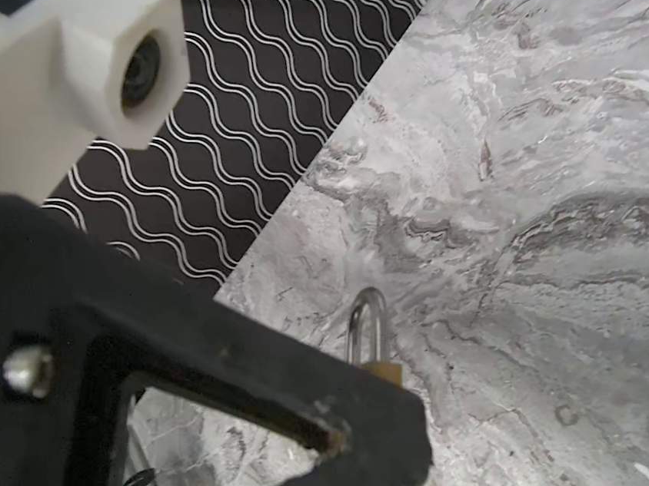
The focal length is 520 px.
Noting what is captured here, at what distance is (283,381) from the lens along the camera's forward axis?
8.7cm

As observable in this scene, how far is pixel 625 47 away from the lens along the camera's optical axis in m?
0.427

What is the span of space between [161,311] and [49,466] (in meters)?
0.026

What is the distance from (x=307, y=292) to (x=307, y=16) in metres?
0.399

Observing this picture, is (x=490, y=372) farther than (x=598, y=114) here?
No

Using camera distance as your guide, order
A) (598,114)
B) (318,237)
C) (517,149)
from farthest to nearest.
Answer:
(318,237) > (517,149) > (598,114)

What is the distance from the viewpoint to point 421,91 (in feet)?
2.018

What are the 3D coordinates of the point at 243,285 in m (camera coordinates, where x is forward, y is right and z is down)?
(0.632, -0.095, 0.050)

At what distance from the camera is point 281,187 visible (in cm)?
76.3

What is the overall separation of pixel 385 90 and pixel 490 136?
23.3cm

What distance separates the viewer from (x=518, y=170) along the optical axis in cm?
43.1

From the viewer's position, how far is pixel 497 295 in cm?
37.1

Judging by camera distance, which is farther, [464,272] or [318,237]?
[318,237]

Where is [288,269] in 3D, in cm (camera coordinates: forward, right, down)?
(58.4, -3.8, 2.9)

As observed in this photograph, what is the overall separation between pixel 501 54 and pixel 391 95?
0.508ft

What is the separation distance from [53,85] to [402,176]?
1.466ft

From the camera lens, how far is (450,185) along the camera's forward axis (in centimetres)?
48.0

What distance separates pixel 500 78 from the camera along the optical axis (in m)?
0.524

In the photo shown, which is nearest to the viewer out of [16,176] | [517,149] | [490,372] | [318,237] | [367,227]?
[16,176]

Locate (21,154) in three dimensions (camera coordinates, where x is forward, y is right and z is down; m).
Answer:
(0.120, -0.065, -0.018)

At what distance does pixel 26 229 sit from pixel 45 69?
49mm

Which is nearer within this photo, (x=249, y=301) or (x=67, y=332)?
(x=67, y=332)

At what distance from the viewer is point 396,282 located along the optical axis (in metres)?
0.453
